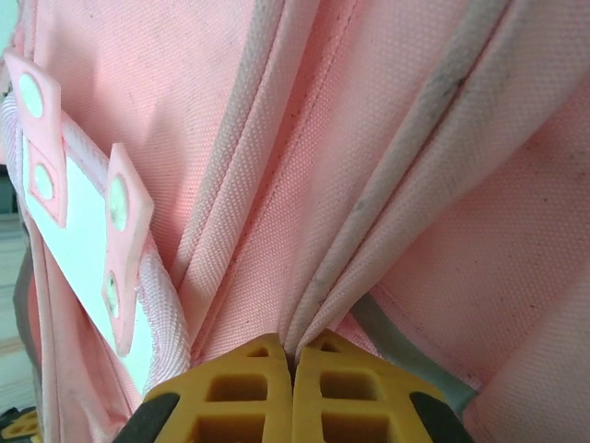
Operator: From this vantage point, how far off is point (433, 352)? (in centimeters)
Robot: 8.9 centimeters
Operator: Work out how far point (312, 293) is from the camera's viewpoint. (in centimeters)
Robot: 7.9 centimeters
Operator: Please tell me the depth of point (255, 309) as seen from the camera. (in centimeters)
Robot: 10.6 centimeters
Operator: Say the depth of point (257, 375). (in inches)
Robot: 2.8 inches
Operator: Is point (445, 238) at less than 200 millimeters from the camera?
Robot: Yes
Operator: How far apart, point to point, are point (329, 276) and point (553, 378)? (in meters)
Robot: 0.051 meters
